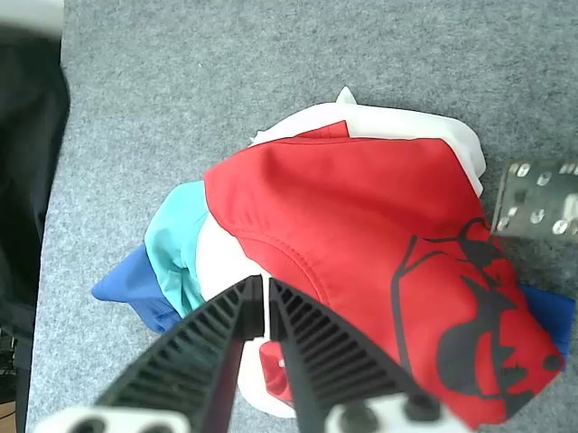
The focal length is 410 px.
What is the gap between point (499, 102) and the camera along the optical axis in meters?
0.30

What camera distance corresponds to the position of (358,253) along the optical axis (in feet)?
0.70

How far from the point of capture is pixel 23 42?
472 mm

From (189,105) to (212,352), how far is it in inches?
13.82

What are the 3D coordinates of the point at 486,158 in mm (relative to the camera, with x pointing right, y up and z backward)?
(146, 43, -299)

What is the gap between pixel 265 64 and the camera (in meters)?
0.38

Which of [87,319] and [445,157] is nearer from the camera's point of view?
[445,157]

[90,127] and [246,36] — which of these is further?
[90,127]

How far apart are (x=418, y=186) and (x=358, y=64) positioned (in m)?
0.15

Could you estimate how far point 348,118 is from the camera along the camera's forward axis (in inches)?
10.59

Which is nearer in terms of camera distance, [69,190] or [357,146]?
[357,146]

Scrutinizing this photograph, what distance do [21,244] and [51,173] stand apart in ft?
0.28

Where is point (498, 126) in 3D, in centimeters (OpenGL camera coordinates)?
(15.4, 6.6, -30.0)

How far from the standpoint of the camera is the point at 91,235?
1.398 feet

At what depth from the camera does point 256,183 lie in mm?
227

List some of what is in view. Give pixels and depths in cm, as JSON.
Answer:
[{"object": "blue shirt", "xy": [135, 288], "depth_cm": 33.6}, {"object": "white shirt", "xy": [406, 127], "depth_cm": 26.4}, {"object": "teal shirt", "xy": [177, 244], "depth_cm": 31.6}]

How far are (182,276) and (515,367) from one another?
23.4 centimetres

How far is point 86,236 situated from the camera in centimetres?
42.8
